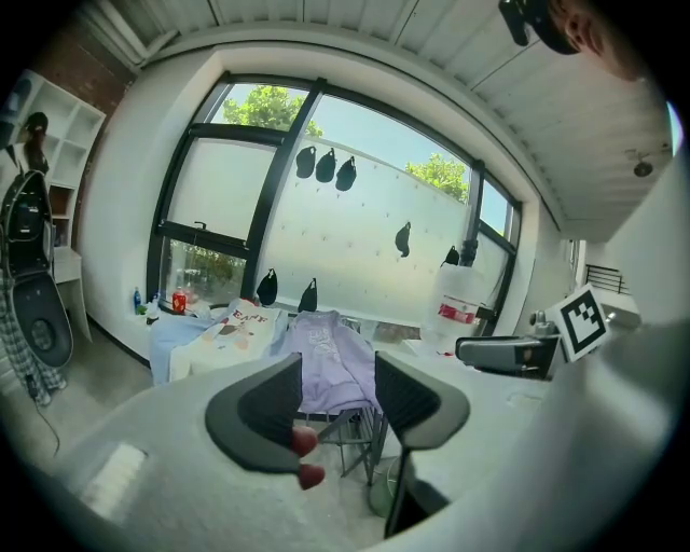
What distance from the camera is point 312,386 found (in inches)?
13.59

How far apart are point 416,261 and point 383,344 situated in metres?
0.787

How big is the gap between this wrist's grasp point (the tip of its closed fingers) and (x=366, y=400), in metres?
0.340

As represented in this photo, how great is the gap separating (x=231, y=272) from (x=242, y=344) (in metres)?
0.822

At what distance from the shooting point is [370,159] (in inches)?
43.02

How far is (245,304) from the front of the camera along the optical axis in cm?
73.2

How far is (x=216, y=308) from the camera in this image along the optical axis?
2.138ft

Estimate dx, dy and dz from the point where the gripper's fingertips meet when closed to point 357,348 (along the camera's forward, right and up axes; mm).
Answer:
(426, 52, -212)

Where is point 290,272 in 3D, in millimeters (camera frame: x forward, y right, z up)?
(1136, -355, 6)

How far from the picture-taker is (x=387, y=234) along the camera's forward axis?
1.199 meters

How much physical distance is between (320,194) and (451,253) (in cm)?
121.6

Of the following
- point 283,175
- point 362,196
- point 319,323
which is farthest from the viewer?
point 362,196

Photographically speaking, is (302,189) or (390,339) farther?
(390,339)

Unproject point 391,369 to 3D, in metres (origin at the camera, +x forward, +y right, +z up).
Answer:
(0.075, 0.027, -0.050)

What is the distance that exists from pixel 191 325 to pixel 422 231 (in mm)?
1542

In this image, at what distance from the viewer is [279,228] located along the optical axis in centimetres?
108.0

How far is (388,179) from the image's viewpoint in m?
1.138

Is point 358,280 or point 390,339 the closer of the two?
point 358,280

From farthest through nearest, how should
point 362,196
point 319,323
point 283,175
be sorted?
point 362,196, point 283,175, point 319,323

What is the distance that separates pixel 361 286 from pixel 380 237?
1.297 feet

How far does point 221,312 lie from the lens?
63.7cm

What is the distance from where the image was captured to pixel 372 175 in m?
1.114

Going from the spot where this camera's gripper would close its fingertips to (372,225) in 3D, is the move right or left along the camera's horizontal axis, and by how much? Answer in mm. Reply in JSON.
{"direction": "right", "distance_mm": 233}

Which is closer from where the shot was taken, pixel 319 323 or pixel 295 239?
pixel 319 323

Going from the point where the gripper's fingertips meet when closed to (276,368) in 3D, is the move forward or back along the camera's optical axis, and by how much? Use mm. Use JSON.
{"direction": "back", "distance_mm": 36}

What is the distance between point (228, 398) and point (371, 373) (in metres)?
0.476

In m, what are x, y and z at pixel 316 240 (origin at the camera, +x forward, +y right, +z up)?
(1.131, -0.168, 0.228)
